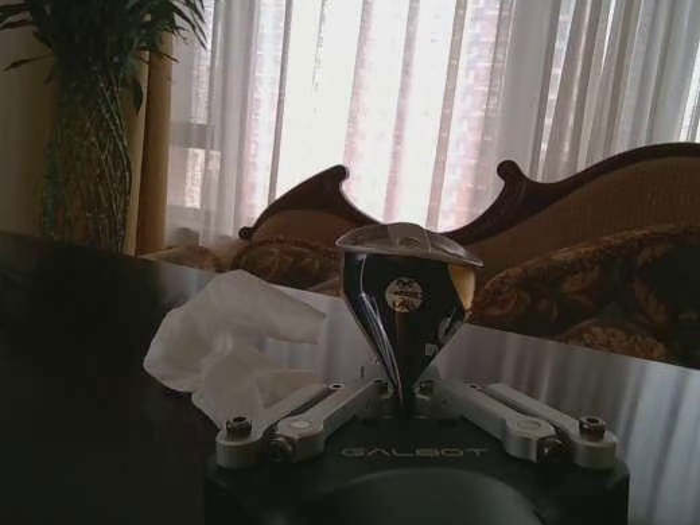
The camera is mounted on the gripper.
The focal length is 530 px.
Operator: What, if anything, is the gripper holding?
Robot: The gripper is holding a dark, shiny object with a round, light-coloured label and a clear, flared top.
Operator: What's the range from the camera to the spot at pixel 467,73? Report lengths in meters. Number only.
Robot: 2.10
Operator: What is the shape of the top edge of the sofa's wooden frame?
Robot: The top edge of the sofa's wooden frame is curved, with scrolled ends.
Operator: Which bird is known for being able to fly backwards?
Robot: The hummingbird is known for being able to fly backwards.
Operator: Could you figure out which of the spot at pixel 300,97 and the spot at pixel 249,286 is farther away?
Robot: spot at pixel 300,97
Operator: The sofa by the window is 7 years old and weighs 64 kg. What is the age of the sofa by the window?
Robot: The sofa by the window is 7 years old.
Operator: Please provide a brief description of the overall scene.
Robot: The photo shows a dim indoor room with a dark, glossy table, on which a crumpled white item lies near a gripper holding a dark, shiny object. Behind the table is a sofa with a wooden frame and patterned upholstery, in front of a bright window with sheer curtains. A leafy green plant stands on the left.
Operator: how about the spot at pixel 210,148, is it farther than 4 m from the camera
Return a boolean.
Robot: false
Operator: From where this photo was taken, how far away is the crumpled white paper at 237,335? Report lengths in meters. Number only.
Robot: 0.26
